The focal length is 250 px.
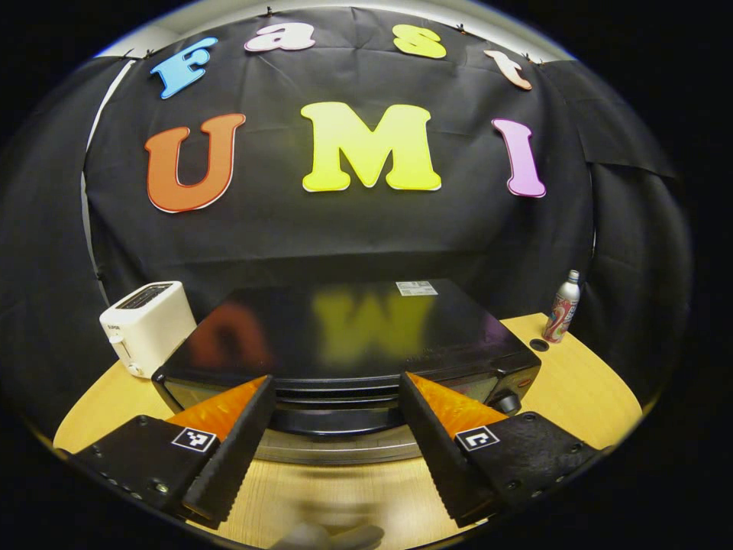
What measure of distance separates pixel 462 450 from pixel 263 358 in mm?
147

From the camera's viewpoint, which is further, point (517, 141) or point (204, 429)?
point (517, 141)

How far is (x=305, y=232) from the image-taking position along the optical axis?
0.504 m

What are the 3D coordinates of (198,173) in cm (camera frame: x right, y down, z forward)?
(-38.7, -28.0, 42.6)

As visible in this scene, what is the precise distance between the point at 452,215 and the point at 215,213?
548 mm

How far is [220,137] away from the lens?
0.410 m

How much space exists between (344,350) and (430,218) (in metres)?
0.452

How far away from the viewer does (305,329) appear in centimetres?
19.9

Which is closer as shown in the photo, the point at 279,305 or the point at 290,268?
the point at 279,305

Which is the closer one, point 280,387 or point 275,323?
point 280,387

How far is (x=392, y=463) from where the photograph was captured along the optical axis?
0.186m

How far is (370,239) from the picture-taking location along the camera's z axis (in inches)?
20.77

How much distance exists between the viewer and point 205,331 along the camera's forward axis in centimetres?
18.6

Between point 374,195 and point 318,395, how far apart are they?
475 millimetres

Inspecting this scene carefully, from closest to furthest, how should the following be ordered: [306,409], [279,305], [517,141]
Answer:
[306,409], [279,305], [517,141]

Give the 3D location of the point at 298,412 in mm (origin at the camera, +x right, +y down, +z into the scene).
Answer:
(-41, 100, 128)

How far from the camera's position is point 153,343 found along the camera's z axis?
0.275 m

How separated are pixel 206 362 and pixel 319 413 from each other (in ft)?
0.314

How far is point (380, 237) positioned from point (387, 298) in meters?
0.298

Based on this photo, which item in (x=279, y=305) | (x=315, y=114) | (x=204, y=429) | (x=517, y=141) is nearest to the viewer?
(x=204, y=429)

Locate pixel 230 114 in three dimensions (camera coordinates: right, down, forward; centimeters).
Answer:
(-31.2, -44.6, 39.6)

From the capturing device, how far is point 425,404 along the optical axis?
100 millimetres

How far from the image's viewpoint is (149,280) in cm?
45.4
